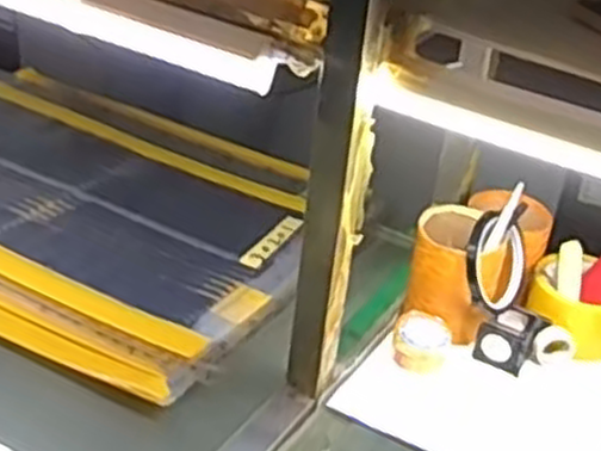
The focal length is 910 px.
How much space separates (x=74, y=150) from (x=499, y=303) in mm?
530

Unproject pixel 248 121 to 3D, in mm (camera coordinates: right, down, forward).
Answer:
(-107, -217, 1900)

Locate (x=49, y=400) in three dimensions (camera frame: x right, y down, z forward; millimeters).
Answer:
(-198, 138, 729)

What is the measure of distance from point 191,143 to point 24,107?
0.215 meters

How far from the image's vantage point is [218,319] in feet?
2.709

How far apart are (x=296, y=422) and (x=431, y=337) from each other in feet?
0.499

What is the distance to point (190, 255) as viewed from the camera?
3.012 feet

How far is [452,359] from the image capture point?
0.810 metres

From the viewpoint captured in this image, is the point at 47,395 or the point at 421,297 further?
the point at 421,297

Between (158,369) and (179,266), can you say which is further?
(179,266)

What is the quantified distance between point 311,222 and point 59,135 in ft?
1.741

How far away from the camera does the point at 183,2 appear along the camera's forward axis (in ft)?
2.134

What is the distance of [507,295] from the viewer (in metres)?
0.831

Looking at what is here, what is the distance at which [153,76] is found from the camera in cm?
192.0

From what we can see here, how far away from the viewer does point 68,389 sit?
0.740 metres

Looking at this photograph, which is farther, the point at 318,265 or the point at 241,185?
the point at 241,185

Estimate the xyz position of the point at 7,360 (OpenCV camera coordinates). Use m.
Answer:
(-0.241, 0.111, 0.762)

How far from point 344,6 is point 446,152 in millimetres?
358

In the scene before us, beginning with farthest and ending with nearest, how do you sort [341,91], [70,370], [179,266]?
[179,266] → [70,370] → [341,91]

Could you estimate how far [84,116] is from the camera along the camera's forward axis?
1173 mm

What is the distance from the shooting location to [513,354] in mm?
799

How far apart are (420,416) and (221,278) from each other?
248mm

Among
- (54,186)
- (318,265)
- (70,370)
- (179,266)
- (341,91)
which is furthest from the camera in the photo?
(54,186)
